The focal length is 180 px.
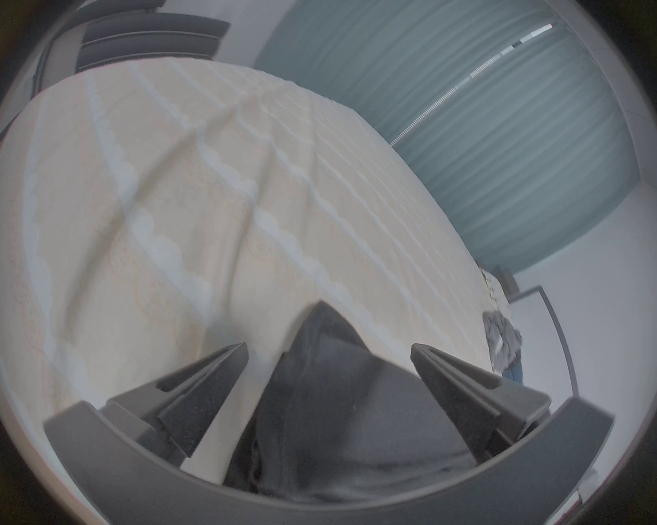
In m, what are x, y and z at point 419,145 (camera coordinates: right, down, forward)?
(0.708, -0.897, 1.109)

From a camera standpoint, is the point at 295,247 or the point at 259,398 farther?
the point at 295,247

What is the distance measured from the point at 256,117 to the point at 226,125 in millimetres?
64

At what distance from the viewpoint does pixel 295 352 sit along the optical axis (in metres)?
0.095

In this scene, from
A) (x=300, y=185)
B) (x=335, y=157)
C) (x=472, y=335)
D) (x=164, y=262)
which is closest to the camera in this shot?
(x=164, y=262)

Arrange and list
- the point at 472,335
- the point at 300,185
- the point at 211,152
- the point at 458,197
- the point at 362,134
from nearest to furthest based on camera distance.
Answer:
the point at 211,152
the point at 300,185
the point at 472,335
the point at 362,134
the point at 458,197

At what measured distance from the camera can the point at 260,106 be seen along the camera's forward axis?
203 millimetres

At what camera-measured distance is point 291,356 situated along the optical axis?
0.092m

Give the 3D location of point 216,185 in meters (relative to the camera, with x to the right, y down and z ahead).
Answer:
(-0.080, -0.056, 0.109)

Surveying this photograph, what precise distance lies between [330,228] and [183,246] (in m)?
0.122

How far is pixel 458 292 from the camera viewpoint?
15.38 inches

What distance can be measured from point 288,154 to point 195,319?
0.613ft

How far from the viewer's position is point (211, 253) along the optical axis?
93 mm

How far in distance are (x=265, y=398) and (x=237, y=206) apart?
0.399 feet

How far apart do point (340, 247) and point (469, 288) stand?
0.614 m

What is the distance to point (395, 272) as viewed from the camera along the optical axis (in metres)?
0.213

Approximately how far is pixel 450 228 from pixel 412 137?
0.819m

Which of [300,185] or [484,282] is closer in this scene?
[300,185]

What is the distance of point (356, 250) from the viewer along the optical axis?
182 mm

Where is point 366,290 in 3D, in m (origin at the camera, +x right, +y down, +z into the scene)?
(0.038, 0.026, 0.166)

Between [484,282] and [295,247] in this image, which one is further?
[484,282]

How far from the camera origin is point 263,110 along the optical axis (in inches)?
7.98

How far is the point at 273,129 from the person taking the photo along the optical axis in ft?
0.623
